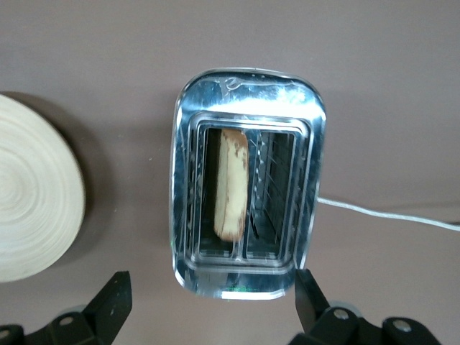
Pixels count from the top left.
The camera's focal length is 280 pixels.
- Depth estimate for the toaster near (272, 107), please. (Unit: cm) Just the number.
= 26.7
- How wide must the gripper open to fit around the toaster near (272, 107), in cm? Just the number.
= 15.5
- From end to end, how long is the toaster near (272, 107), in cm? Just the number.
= 24.9
